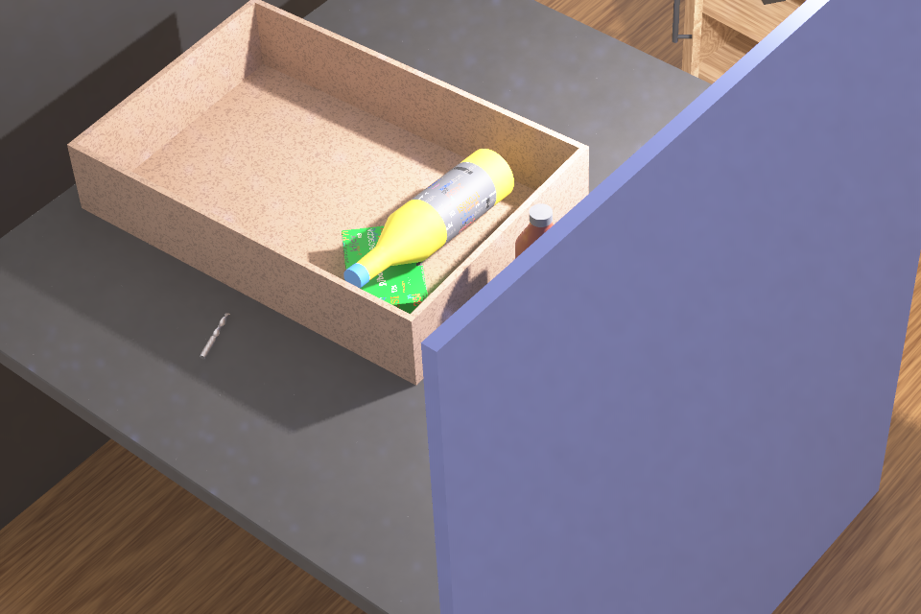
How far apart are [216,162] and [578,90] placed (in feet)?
1.803

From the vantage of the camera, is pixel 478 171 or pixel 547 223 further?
pixel 478 171

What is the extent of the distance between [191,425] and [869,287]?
3.197 ft

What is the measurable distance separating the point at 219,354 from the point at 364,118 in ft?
1.639

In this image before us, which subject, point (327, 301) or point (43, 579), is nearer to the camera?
point (327, 301)

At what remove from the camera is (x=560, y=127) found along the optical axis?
3012 millimetres

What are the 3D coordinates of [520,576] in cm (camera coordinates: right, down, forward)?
(6.9, 31.2, 237.7)

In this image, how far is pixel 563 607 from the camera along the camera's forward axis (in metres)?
2.528

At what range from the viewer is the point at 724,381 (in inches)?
102.84

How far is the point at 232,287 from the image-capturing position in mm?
2803

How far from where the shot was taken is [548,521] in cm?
236.9

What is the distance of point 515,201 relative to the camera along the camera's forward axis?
289.9 cm

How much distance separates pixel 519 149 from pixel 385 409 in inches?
18.21

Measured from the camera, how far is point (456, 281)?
2.637 meters

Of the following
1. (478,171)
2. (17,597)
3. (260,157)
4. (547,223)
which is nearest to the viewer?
(547,223)

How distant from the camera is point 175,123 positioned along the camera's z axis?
3011mm

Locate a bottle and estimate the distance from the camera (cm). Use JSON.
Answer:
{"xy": [436, 215], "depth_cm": 273.3}

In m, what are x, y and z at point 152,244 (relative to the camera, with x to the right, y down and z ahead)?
(-0.431, -0.088, 2.866)
